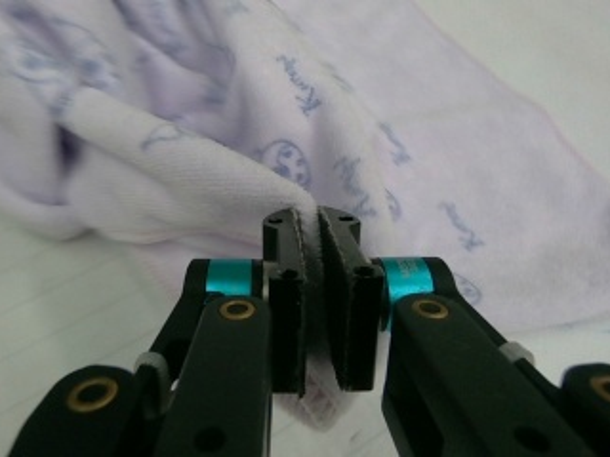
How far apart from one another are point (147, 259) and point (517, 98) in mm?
214

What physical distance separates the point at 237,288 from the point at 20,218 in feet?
0.442

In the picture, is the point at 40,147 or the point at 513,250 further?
the point at 513,250

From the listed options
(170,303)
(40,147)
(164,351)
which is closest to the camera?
(164,351)

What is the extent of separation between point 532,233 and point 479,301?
1.80 inches

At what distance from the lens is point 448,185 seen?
207mm

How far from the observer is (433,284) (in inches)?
3.29

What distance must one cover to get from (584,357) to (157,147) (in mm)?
183

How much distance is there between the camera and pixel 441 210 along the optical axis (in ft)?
0.658

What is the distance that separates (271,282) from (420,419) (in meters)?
0.034

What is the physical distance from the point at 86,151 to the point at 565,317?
204 millimetres

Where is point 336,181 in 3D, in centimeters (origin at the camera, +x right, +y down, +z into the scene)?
(1.1, -1.6, 14.5)

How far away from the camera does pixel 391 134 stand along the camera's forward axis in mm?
219

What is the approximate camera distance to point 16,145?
0.485 ft

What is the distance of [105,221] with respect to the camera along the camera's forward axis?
15.3 cm

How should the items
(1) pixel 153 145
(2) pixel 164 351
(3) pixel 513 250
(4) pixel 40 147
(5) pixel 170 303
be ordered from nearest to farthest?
(2) pixel 164 351
(1) pixel 153 145
(4) pixel 40 147
(5) pixel 170 303
(3) pixel 513 250

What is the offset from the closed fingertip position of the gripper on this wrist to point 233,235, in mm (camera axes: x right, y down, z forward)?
(-23, -4, 33)

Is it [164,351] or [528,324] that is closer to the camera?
[164,351]

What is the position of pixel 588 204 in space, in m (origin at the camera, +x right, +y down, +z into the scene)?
(0.134, -0.011, 0.210)

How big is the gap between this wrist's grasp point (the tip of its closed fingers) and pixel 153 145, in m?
0.055

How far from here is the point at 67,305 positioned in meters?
0.165

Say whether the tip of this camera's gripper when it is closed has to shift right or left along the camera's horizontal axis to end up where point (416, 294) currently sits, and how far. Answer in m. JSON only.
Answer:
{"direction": "right", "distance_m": 0.022}

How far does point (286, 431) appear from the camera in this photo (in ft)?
0.498

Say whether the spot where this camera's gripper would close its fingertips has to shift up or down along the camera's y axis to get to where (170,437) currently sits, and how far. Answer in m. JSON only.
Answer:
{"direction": "down", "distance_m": 0.017}

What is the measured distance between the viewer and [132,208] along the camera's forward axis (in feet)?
0.470

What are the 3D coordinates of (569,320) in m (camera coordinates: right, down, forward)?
(0.109, 0.038, 0.183)

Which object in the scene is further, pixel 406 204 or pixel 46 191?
pixel 406 204
